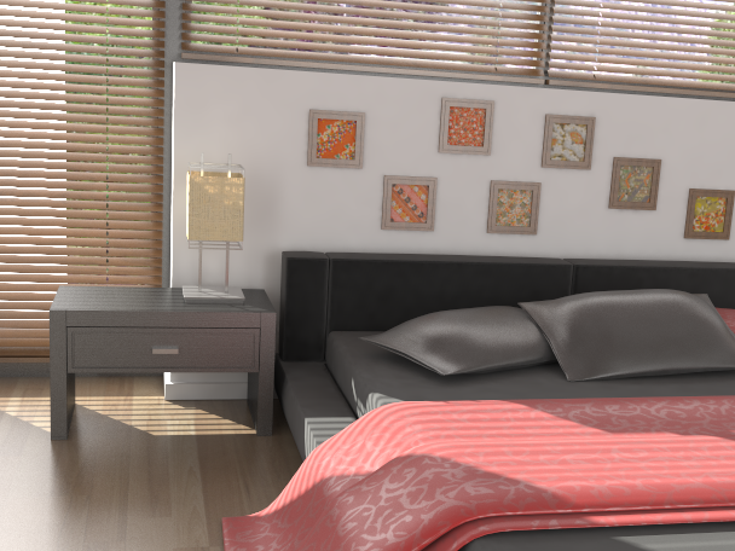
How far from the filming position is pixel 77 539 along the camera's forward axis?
2.73 meters

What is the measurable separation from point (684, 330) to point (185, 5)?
213 centimetres

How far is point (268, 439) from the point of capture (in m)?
3.57

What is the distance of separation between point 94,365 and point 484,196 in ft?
5.08

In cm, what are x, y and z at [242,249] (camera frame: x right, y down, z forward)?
(-41, -9, 361)

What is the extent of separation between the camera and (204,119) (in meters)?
3.81

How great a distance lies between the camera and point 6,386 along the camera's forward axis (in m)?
4.02

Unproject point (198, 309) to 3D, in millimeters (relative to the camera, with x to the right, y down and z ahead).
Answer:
(-542, 113, 3504)

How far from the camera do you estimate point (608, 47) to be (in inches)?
173

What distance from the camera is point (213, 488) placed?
311 centimetres

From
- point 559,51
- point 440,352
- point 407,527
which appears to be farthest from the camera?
point 559,51

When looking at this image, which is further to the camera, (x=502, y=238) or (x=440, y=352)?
(x=502, y=238)

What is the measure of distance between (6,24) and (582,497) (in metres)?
2.75

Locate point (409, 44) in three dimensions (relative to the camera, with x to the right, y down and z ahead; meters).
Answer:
(0.16, -0.89, 4.18)

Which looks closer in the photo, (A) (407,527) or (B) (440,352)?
(A) (407,527)

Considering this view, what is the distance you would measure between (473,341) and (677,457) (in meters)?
0.96

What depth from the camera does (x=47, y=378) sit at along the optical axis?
4.14 meters

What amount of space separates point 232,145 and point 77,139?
600mm

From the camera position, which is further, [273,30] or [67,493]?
[273,30]

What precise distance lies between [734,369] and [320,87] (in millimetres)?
1730

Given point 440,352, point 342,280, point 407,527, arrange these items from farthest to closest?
point 342,280
point 440,352
point 407,527

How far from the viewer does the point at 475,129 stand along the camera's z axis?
400 centimetres

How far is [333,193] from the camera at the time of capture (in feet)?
12.9
